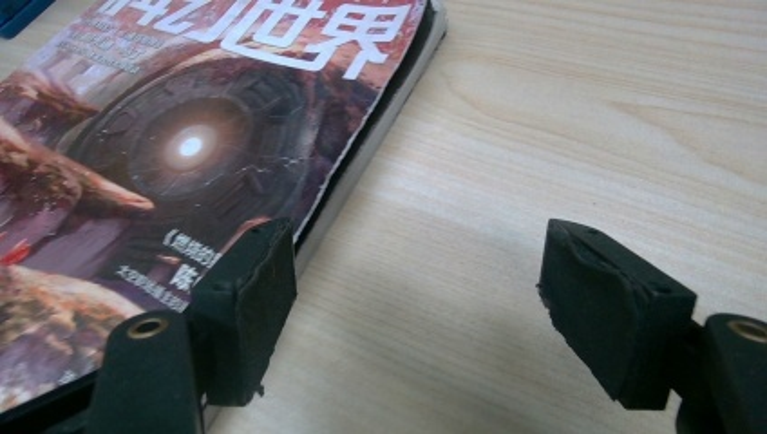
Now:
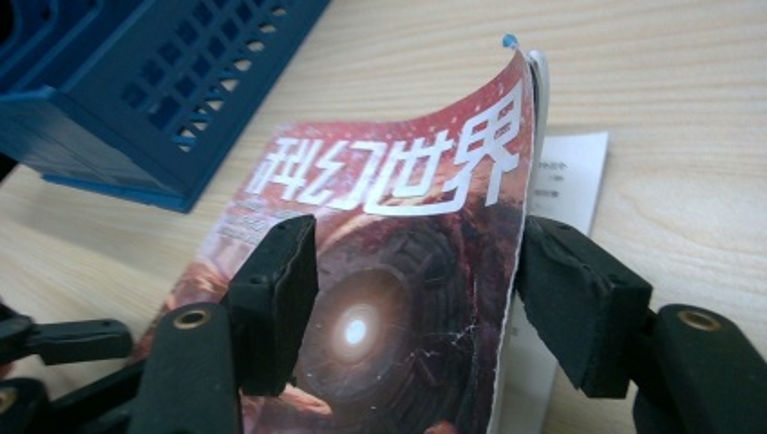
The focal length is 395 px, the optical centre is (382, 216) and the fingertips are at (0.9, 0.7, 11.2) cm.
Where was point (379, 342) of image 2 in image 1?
[213, 157]
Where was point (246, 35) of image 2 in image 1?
out of view
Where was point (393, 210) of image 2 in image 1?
[250, 52]
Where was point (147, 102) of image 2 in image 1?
out of view
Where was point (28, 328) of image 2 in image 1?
out of view
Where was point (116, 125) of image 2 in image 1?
out of view
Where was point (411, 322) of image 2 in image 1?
[248, 145]
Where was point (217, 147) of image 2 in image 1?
out of view
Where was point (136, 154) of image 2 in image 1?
out of view
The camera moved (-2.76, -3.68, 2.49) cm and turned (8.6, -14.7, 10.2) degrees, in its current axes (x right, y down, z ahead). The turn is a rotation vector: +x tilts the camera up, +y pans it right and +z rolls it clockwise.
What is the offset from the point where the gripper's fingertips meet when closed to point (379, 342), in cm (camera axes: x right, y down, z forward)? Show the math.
Same point in image 1: (213, 157)
Lens distortion: small
Without the rotation = (213, 157) rotated by (-8.6, 14.7, -10.2) degrees = (322, 239)
Disparity in y = 239 − 342 = -103 px
Pixels from centre = 239 − 216 = 23 px
Depth = (focal length × move down − pixels from centre × move ahead) / disparity = (395 × (-3.68) − 23 × 2.49) / (-103) = (-1453.6 − 57.27) / (-103) = -1510.87 / (-103) = 14.7 cm
Right of the camera = (x − centre x) × depth / focal length = (379 − 382) × 14.7 / 395 = -0.1 cm
Down from the camera = (y − centre y) × depth / focal length = (342 − 216) × 14.7 / 395 = 4.7 cm
From the fingertips = (right, down, depth) − fingertips = (-0.1, 4.7, 14.7) − (0.9, 0.7, 11.2) = (-1.0, 4.0, 3.5) cm
Is that point where the fingertips would close? no
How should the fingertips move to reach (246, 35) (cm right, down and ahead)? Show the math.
Same point in image 1: out of view, so can't triangulate
Estimated depth ≈ 26.9 cm
Right of the camera ≈ -9.3 cm
Down from the camera ≈ -12.5 cm
From the fingertips = (right, down, depth) − fingertips = (-9.3, -12.5, 26.9) − (0.9, 0.7, 11.2) = (-10.2, -13.2, 15.7) cm
Is that point where the fingertips would close? no
